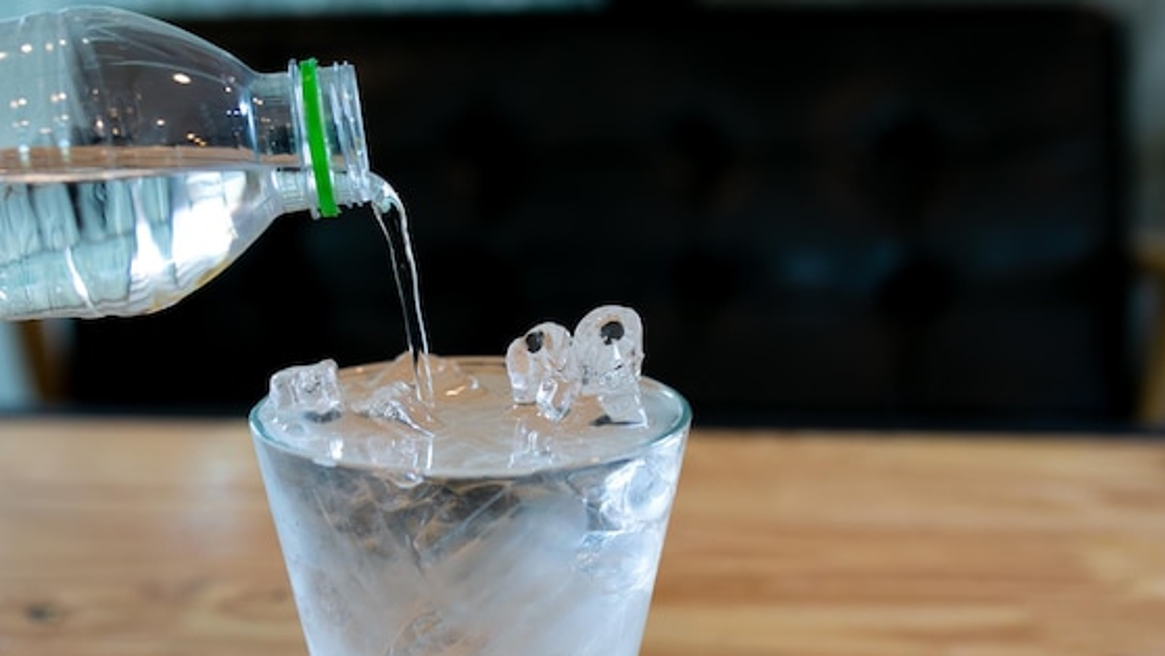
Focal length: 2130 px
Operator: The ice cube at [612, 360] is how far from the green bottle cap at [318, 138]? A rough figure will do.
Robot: about 8cm
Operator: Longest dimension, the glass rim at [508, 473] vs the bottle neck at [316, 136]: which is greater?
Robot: the glass rim
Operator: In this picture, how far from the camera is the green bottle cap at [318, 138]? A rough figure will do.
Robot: about 44cm
